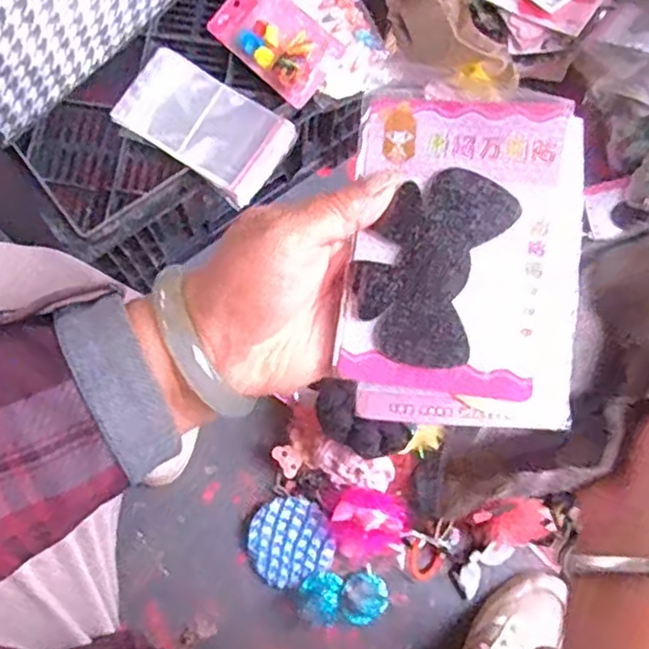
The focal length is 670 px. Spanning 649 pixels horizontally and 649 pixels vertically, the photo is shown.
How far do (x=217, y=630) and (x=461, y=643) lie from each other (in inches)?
10.77

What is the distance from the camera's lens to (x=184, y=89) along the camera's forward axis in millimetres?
681

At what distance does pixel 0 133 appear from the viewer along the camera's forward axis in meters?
0.642

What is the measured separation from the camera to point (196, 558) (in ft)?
2.514

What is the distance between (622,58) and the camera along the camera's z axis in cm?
80.6

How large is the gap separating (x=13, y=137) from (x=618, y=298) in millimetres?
579

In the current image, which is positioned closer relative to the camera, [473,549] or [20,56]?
[20,56]

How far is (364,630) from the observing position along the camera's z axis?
0.756 meters

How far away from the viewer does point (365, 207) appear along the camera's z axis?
0.927 ft

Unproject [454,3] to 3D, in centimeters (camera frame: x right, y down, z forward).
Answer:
(14.2, -35.0, 72.9)

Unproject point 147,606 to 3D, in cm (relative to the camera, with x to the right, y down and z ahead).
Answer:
(-19.7, 31.4, 74.4)

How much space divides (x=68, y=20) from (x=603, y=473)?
0.559m

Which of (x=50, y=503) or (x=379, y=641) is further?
(x=379, y=641)

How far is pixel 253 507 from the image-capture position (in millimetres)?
783

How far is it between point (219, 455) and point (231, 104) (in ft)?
1.297

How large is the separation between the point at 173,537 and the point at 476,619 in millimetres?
355

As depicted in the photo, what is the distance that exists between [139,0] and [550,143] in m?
0.520

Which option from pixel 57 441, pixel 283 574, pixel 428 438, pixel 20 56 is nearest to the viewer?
pixel 57 441

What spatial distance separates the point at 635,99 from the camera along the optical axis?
78.9cm

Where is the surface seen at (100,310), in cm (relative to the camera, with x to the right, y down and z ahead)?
(-9.5, -0.6, 28.3)

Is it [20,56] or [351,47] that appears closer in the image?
[20,56]

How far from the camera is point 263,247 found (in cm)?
26.8

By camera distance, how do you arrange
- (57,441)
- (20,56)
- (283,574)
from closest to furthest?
(57,441) → (20,56) → (283,574)
